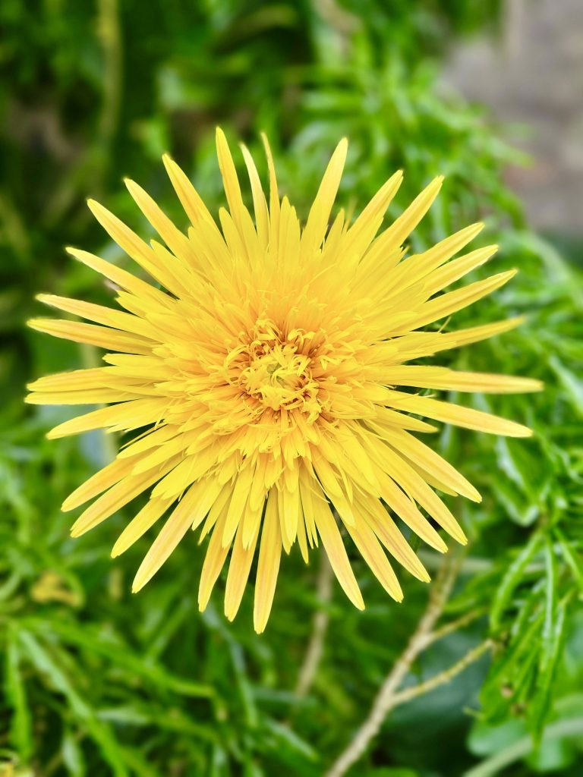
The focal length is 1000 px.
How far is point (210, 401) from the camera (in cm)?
8.6
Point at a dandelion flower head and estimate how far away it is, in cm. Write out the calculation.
Position in the image: (277, 382)
Edge pixels: (32, 401), (537, 382)
Size in the image = √((537 - 32)² + (401 - 382)²) = 505 px
Physical size ≈ 4.4 cm
Depth = focal length × physical size / size in the image = 1000 × 4.4 / 505 = 8.7 cm
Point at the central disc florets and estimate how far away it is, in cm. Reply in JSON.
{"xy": [277, 369], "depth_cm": 8.8}
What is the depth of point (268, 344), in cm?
8.9
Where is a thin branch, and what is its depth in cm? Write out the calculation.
Position in the image: (316, 630)
Edge pixels: (300, 699), (326, 555)
Size in the image = √((326 - 300)² + (699 - 555)²) = 146 px
Physical size ≈ 1.8 cm
Depth = focal length × physical size / size in the image = 1000 × 1.8 / 146 = 12.3 cm
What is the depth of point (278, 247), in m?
0.09
